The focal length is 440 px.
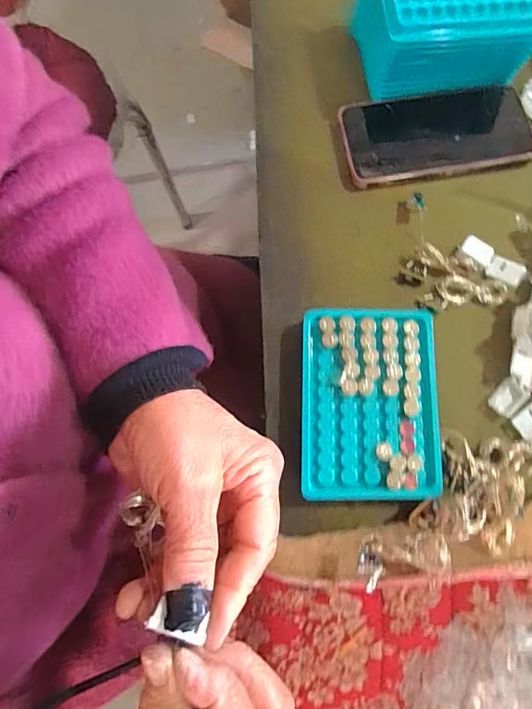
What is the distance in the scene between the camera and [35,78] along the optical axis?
272mm

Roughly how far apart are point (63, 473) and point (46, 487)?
0.42 inches

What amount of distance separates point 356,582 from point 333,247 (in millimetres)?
247

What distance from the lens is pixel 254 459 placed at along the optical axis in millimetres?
241

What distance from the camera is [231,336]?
528 mm

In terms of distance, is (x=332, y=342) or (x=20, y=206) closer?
(x=20, y=206)

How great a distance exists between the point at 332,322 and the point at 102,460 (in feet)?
0.574

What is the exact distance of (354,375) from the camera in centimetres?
30.5

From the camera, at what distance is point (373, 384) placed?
0.994 ft

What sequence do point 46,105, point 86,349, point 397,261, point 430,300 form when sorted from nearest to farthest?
1. point 86,349
2. point 46,105
3. point 430,300
4. point 397,261

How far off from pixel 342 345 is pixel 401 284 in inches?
3.17

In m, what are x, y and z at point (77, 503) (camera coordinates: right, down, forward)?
(-0.109, 0.089, 0.291)

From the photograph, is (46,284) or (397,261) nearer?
(46,284)

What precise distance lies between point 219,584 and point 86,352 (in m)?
0.137

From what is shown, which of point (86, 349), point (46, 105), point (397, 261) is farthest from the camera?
point (397, 261)

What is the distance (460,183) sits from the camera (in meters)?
0.353

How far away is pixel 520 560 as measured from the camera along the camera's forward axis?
281 millimetres

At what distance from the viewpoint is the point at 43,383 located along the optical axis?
9.58 inches

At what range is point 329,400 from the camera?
30.7 cm

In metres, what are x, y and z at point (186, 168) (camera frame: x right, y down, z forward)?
(-0.197, -0.501, 1.196)

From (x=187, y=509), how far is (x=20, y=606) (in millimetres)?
136

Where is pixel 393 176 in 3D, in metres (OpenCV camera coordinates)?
(0.109, -0.149, 0.347)

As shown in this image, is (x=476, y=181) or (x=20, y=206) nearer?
(x=20, y=206)
